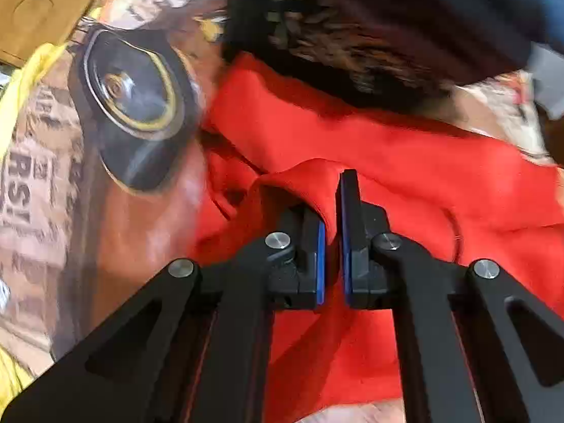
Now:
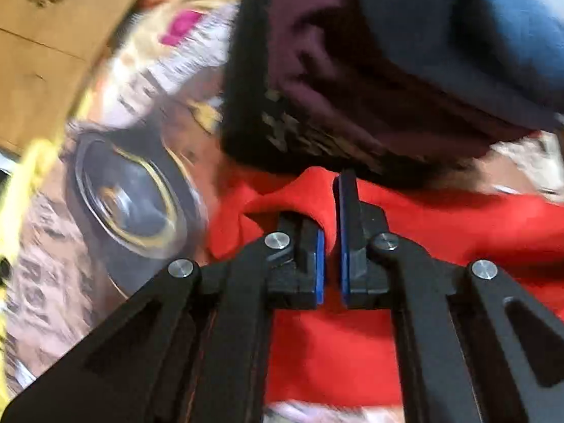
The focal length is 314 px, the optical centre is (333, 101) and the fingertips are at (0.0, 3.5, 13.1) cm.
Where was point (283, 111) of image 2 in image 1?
[287, 10]
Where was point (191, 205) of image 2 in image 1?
[191, 94]
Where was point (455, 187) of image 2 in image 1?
[439, 120]
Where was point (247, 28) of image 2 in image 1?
out of view
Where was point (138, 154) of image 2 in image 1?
[145, 47]
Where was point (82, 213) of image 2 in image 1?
[84, 97]
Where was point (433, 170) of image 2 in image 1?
[419, 95]
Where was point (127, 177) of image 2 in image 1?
[133, 65]
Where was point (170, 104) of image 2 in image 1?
[177, 15]
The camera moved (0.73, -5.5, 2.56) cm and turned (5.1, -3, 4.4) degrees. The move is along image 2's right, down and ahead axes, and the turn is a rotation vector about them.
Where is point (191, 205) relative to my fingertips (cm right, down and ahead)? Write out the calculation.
Same point in image 1: (191, 94)
Lens distortion: too large to triangulate
Depth by eye ≈ 21.4 cm
Right of the camera ≈ -10.8 cm
Down from the camera ≈ 7.9 cm
From the fingertips = (right, down, depth) − fingertips = (-10.8, 7.9, 21.4) − (0.0, 3.5, 13.1) = (-10.8, 4.4, 8.3) cm
Between the fingers? no
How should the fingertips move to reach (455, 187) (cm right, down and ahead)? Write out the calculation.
Same point in image 1: (439, 120)
Lens distortion: too large to triangulate
Depth by eye ≈ 32.5 cm
Right of the camera ≈ 13.8 cm
Down from the camera ≈ 9.7 cm
From the fingertips = (right, down, depth) − fingertips = (13.8, 9.7, 32.5) − (0.0, 3.5, 13.1) = (13.8, 6.2, 19.4) cm
Between the fingers? no
